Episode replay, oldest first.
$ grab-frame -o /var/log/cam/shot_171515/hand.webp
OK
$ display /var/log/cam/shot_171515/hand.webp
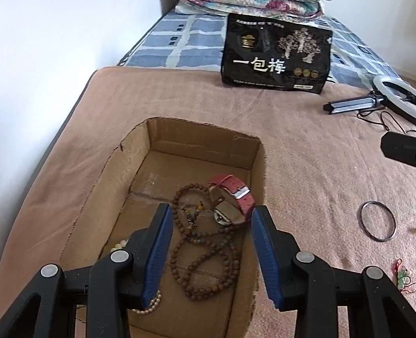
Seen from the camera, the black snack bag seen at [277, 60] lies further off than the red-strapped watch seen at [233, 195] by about 20.9 cm.
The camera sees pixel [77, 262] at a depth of 20.6 cm.
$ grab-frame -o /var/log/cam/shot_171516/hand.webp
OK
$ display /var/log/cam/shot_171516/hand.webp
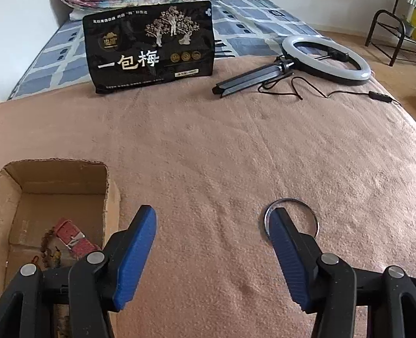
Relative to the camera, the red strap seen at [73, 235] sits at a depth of 18.4 cm.
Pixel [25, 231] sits 23.7 cm from the camera.
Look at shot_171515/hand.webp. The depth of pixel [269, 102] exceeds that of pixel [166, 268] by 21.4 cm.
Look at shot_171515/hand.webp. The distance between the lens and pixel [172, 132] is 32.8 cm.
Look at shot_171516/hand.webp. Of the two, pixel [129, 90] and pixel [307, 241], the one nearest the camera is pixel [307, 241].
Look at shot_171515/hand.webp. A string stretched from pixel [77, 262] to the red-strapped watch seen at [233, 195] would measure 17.6 cm.
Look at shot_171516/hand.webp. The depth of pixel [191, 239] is 26.0 cm.
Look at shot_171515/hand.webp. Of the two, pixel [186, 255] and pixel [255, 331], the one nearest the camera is pixel [255, 331].
